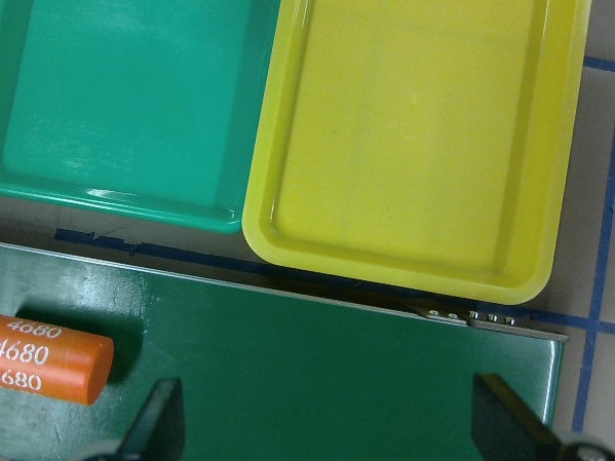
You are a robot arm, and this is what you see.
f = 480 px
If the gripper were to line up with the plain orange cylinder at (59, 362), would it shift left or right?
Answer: left
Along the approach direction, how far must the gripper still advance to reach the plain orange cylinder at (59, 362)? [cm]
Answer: 15 cm
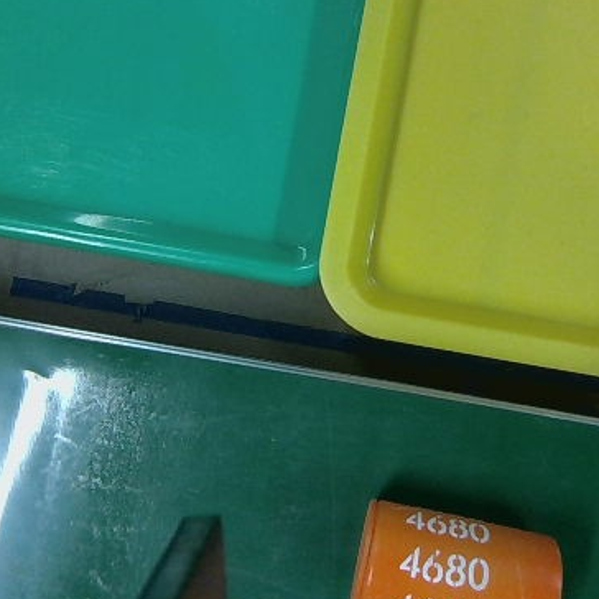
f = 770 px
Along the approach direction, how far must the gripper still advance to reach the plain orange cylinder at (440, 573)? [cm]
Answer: 14 cm
